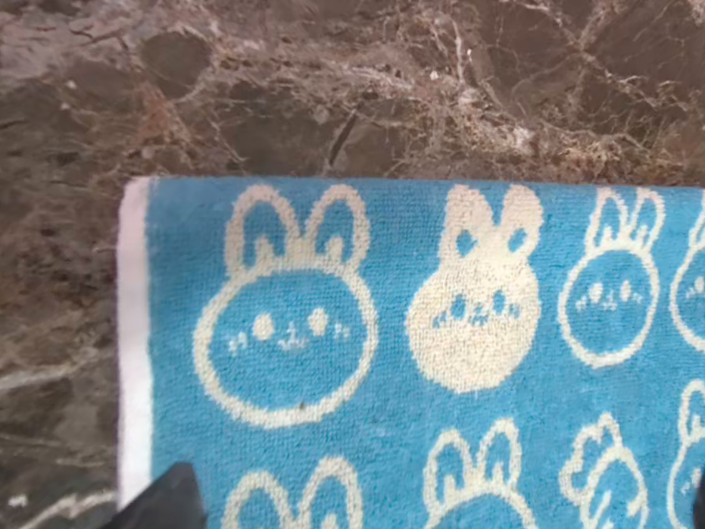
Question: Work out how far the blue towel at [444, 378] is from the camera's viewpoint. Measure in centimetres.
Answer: Close to 17.1 centimetres.

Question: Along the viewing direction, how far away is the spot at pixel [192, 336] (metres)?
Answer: Close to 0.149 metres.

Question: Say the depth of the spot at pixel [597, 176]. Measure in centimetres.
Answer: 18.8 centimetres.

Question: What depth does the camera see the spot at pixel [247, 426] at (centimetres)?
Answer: Somewhere near 15.5 centimetres.

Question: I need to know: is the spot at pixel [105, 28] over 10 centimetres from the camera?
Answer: Yes

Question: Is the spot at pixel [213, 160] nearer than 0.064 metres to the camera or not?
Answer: No

